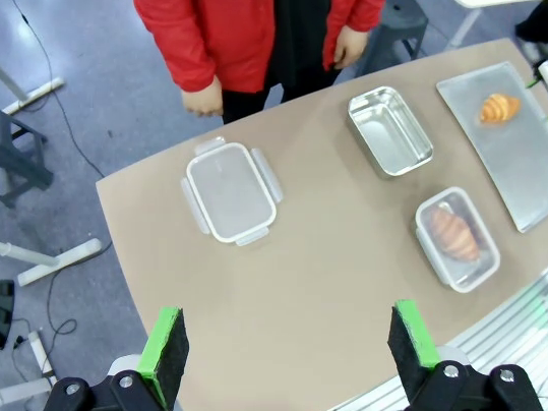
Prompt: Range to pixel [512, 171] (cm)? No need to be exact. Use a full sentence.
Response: Along the camera's viewing axis, pixel [512, 171] is 76 cm out.

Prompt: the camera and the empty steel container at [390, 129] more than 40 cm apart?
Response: Yes.

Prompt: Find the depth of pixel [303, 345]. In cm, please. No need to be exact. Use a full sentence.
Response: In this image, the depth of pixel [303, 345] is roughly 64 cm.

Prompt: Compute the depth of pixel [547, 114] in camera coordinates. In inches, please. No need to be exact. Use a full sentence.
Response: The camera sees pixel [547, 114] at a depth of 32 in.

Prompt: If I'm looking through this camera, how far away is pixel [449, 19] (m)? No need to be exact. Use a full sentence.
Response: The camera is separated from pixel [449, 19] by 2.01 m.

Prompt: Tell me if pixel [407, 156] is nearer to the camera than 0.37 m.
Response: No.

